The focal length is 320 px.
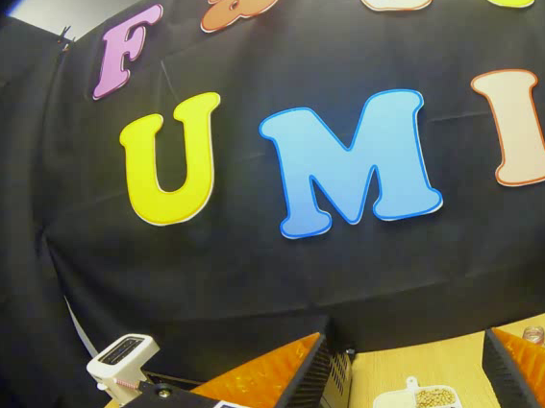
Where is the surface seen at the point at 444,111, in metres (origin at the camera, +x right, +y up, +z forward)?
(0.331, 0.219, 0.522)

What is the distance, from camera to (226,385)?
102mm

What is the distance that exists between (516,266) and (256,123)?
0.678m

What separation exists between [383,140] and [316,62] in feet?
0.815

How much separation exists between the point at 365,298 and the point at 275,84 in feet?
1.845

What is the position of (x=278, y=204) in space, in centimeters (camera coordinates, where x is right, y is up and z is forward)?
(1.2, -0.2, 65.0)

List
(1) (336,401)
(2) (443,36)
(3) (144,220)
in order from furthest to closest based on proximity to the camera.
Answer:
(3) (144,220) > (2) (443,36) > (1) (336,401)

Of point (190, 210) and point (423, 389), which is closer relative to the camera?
point (423, 389)

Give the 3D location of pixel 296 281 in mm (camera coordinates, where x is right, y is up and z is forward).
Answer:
(45, -191, 654)

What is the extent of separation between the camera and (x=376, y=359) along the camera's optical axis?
1.956 ft

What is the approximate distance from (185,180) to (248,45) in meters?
0.378

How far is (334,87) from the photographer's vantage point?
1.946 feet

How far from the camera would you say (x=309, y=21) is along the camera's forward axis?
0.603m

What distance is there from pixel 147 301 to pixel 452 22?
3.484ft

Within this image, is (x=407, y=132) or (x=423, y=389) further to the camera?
(x=407, y=132)

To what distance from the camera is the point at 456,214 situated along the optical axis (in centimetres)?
53.2

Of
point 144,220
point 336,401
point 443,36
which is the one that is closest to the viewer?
point 336,401

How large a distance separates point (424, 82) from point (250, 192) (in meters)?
0.451

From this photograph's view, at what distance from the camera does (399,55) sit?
545 millimetres

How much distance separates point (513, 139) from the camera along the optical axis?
472 mm

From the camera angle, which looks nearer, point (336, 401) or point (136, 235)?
point (336, 401)

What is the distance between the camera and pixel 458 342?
544 millimetres

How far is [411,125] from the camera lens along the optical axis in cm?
54.5
